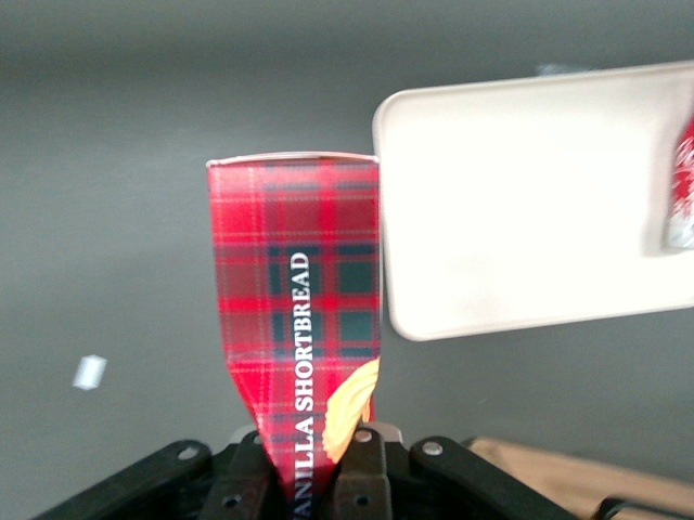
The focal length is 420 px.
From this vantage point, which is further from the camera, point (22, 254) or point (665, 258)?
point (665, 258)

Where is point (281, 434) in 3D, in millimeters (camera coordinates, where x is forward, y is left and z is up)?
(108, 18, -44)

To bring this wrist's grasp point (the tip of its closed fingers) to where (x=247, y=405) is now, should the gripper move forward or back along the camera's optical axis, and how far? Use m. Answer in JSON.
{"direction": "back", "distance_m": 0.055}

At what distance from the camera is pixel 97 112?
42.1cm

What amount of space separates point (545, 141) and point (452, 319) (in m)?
0.219

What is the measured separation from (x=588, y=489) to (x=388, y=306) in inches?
12.51

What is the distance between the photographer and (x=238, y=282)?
104 mm

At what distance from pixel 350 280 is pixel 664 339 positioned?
21.69 inches

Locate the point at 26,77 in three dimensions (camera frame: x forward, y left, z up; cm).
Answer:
(41.3, 31.8, 18.5)

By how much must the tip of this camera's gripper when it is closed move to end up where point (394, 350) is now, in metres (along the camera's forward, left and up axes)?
(0.318, -0.063, -0.045)

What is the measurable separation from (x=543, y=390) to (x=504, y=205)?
228mm

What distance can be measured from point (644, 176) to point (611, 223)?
0.063m

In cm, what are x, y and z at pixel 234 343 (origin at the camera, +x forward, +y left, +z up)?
(10.6, 2.9, -2.0)

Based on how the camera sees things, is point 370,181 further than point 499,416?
No

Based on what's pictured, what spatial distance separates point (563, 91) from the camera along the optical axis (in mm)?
444

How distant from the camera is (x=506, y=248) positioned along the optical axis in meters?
0.468

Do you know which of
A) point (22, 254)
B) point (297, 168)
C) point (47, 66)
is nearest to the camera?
point (297, 168)

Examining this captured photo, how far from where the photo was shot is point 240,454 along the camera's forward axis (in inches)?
4.28

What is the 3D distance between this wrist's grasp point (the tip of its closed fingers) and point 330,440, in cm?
5.6

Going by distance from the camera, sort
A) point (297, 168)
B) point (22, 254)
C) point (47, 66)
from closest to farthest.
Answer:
point (297, 168), point (47, 66), point (22, 254)

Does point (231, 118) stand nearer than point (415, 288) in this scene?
Yes

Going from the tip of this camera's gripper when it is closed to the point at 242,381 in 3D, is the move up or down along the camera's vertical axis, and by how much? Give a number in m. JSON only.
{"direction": "up", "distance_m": 0.023}

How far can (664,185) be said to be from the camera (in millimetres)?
468

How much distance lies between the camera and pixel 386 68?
43.1 cm

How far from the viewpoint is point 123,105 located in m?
0.422

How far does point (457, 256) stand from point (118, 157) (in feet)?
1.221

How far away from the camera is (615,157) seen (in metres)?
0.459
